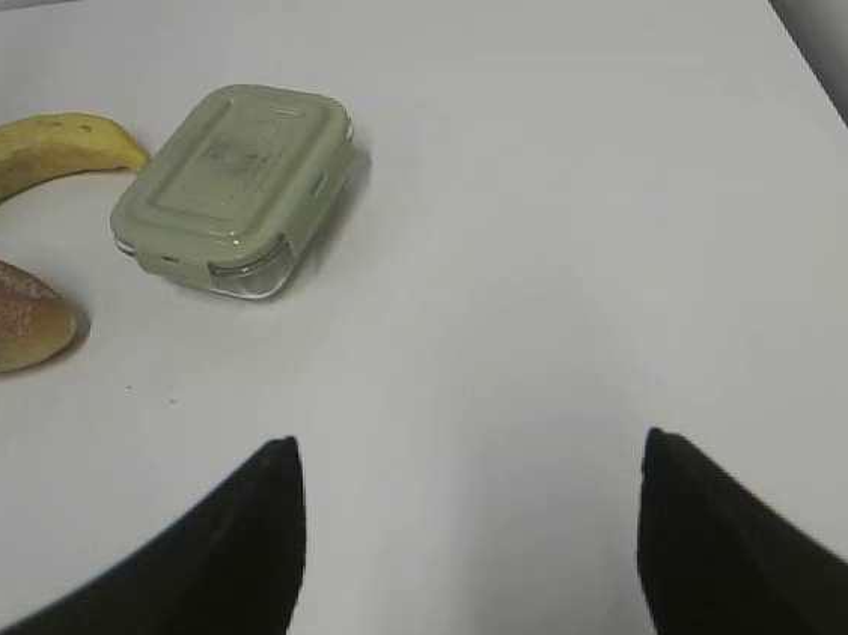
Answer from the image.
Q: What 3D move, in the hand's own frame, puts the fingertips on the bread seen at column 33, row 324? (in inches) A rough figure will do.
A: You'd move 9 inches left, 3 inches down and 10 inches forward.
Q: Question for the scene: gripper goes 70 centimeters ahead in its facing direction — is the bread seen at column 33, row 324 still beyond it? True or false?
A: False.
